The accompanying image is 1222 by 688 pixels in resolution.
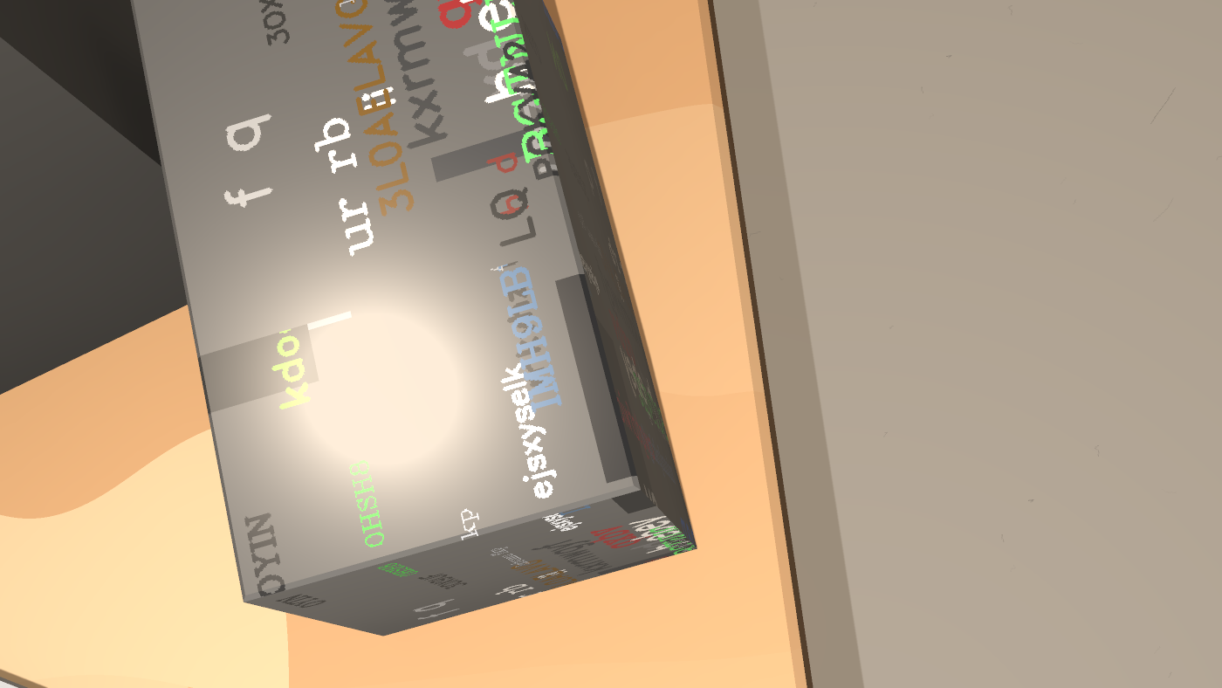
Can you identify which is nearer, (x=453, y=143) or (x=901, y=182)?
(x=453, y=143)

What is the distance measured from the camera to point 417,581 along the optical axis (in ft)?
0.921

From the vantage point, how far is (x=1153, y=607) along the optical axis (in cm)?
119.3

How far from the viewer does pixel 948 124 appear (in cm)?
130.6

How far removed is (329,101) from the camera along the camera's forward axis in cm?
27.7

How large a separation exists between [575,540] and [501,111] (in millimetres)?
73

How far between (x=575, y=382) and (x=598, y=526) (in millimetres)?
29

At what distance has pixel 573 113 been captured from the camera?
330mm

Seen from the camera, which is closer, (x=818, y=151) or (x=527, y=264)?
(x=527, y=264)

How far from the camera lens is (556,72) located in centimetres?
31.9

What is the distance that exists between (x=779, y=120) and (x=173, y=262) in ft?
3.391

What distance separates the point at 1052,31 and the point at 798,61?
200 mm

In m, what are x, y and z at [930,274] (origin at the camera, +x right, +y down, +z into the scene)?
(0.245, -0.053, 1.279)

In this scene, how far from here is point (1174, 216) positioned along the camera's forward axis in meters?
1.258

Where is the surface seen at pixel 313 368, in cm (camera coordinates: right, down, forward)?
(-4.8, 0.4, 26.6)

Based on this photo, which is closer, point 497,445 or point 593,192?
point 497,445

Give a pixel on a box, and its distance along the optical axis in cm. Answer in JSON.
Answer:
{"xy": [404, 306], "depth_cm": 26.6}

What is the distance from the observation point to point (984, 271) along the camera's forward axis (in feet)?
4.175
